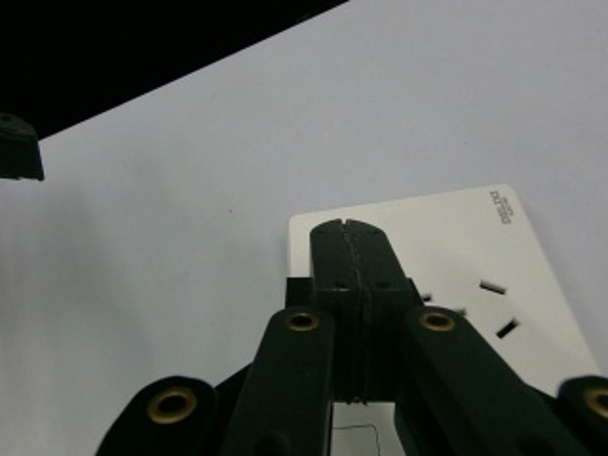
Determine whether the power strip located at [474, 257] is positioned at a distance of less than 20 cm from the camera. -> yes
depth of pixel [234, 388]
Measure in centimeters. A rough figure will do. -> ~6 cm
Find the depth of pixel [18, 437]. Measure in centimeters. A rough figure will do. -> ~16 cm
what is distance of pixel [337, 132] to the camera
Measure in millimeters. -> ~222 mm
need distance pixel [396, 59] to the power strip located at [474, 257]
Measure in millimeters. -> ~158 mm
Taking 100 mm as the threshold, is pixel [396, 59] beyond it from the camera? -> yes
